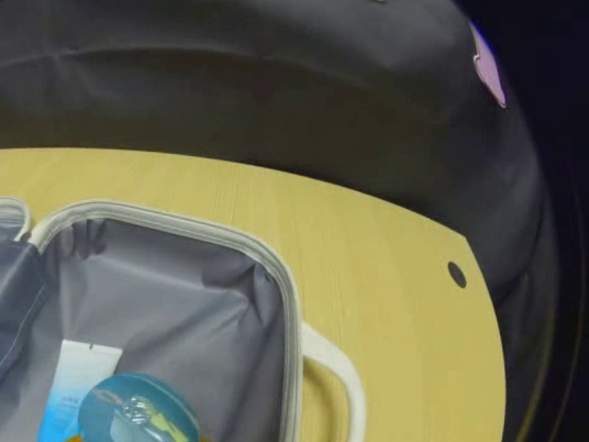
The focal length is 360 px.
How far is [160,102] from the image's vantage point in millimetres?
560

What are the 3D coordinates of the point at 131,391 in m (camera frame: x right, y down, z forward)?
(-0.044, 0.056, 0.085)

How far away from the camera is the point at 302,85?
582mm

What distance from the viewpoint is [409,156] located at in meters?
0.662

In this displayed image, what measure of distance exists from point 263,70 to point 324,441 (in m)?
0.571

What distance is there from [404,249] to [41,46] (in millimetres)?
679

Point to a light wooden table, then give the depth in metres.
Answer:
(396, 318), 0.416 metres

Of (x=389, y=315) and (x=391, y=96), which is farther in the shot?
(x=391, y=96)

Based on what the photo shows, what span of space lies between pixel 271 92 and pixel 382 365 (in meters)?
0.478

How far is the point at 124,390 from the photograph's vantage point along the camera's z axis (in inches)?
3.33

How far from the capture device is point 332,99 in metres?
0.600

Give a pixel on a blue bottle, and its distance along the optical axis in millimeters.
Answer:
(137, 439), 72 millimeters

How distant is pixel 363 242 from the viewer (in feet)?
1.680

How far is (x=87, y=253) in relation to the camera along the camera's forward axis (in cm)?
30.2

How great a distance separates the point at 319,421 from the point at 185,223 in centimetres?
23.4

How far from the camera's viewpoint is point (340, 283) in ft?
1.399

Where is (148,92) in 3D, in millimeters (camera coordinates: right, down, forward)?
(-213, -254, 548)

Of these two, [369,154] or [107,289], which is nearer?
[107,289]

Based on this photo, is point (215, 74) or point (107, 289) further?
point (215, 74)
